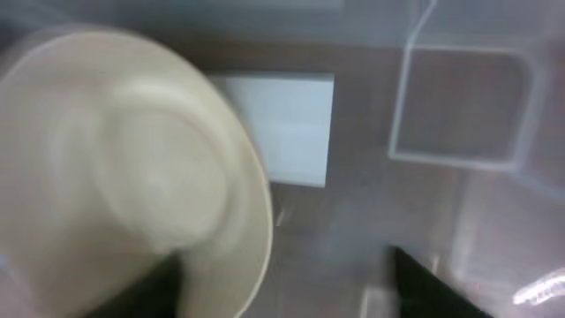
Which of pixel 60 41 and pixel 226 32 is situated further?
pixel 226 32

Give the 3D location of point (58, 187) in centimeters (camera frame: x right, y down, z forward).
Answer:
(-16.7, 2.2, 21.3)

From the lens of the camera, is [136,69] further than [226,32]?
No

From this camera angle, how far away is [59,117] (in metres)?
0.197

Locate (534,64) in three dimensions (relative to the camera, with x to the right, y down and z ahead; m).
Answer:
(0.151, -0.055, 0.169)

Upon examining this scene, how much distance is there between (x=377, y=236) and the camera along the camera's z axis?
207 mm

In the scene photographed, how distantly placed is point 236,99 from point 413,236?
0.159m

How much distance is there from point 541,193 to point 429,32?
0.126m

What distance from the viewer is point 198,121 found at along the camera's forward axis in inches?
8.19

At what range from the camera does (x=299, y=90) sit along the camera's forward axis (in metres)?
0.195

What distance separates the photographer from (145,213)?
222mm

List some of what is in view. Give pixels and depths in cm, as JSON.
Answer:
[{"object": "white label", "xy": [282, 128], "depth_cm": 20.3}, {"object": "cream bowl", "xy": [132, 177], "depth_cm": 21.9}]

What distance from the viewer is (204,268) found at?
0.656 feet

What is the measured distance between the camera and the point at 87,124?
0.671ft

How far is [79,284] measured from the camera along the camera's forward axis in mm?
209

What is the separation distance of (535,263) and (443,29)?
0.547 ft

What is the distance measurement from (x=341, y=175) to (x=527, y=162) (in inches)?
4.57

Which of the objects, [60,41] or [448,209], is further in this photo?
[448,209]
